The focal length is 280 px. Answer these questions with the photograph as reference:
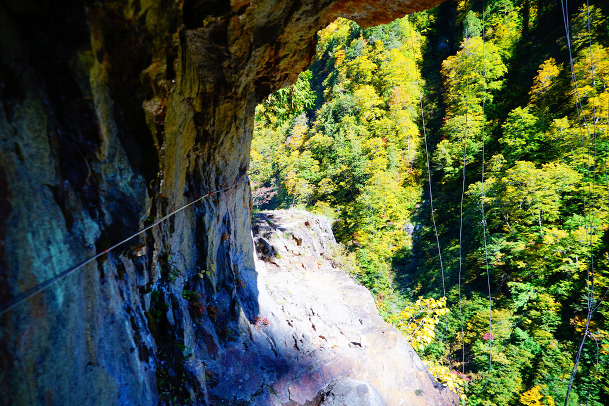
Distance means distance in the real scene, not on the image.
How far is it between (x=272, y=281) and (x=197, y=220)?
3.94 metres

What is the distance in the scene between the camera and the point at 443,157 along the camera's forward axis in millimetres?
21328

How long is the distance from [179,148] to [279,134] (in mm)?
26429

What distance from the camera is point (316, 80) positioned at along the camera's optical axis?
33812 mm

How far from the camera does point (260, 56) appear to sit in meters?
3.49

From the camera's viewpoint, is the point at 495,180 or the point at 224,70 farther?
the point at 495,180

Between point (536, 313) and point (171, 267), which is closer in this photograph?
point (171, 267)

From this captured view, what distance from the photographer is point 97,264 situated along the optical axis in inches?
89.6

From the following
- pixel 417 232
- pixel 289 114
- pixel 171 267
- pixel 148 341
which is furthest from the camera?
pixel 417 232

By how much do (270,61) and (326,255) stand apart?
29.6 feet

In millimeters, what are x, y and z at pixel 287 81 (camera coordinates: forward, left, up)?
(4629, 285, 2042)

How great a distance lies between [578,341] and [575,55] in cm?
1650

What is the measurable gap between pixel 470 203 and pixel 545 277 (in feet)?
18.5

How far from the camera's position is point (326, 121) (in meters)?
24.4

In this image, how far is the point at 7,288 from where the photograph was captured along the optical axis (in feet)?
5.00

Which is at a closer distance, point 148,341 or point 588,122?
point 148,341

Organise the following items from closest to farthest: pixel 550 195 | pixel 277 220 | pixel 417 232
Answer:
pixel 277 220, pixel 550 195, pixel 417 232

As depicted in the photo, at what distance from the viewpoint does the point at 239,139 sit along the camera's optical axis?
4.84 m

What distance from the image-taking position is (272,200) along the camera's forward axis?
25.1 metres

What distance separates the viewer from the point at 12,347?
156 cm

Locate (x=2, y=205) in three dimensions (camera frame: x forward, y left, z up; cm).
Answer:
(153, 167, -1)

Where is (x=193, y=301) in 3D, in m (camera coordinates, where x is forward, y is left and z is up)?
(4.27, 1.72, -1.53)

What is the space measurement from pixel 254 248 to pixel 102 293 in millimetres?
5724
